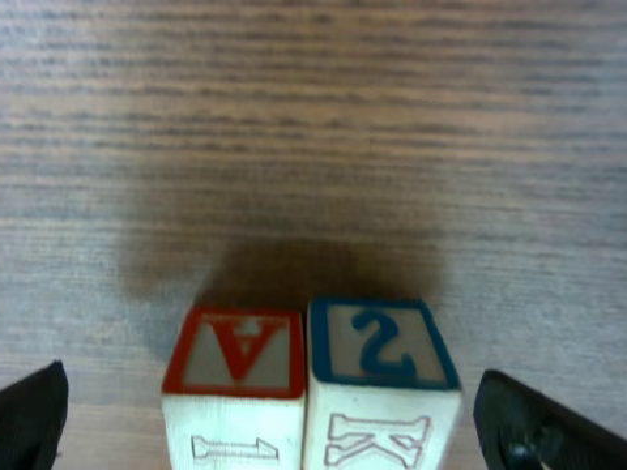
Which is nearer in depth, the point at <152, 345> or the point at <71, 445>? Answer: point at <152, 345>
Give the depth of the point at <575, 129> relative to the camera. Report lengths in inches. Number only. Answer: 3.6
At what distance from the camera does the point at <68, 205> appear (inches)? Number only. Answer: 3.7
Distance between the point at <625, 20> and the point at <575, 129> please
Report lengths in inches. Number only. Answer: 0.8
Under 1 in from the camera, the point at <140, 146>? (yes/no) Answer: no
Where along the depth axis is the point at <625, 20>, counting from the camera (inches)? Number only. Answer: 3.2
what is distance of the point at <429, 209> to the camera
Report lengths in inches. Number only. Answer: 3.8
